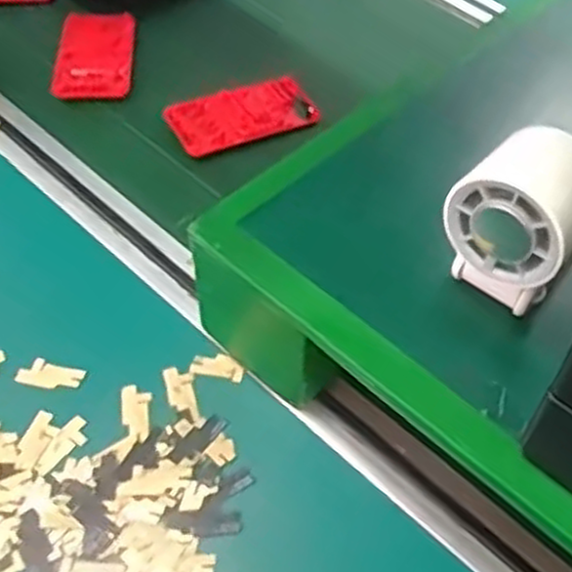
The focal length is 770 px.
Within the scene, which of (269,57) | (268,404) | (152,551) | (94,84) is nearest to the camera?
(152,551)

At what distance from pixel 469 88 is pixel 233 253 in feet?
0.72

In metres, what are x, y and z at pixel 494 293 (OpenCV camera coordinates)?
(0.112, 0.003, 0.400)

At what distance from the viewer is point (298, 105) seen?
655 millimetres

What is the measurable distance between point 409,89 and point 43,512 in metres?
0.35

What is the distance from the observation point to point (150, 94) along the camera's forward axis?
0.67 meters

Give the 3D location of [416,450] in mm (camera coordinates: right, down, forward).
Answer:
(82, 101, 474)

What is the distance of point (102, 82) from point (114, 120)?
0.114ft

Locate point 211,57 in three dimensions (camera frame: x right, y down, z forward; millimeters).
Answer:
(-70, -221, 733)

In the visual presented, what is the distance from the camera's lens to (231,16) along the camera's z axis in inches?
29.79

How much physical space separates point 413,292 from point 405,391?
0.06m

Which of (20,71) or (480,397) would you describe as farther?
(20,71)

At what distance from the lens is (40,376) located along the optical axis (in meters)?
0.51

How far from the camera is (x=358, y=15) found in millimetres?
789

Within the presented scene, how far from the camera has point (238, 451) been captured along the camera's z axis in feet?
1.56

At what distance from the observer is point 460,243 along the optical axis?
371mm

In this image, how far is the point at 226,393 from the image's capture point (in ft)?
1.64

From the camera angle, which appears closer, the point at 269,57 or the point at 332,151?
the point at 332,151

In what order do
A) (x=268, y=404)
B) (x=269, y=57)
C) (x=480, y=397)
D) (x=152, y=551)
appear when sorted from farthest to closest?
1. (x=269, y=57)
2. (x=268, y=404)
3. (x=152, y=551)
4. (x=480, y=397)

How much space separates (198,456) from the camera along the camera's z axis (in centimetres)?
47.2

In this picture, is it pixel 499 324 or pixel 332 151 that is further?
pixel 332 151

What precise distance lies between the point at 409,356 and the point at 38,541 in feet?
0.75

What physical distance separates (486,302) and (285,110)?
0.30m
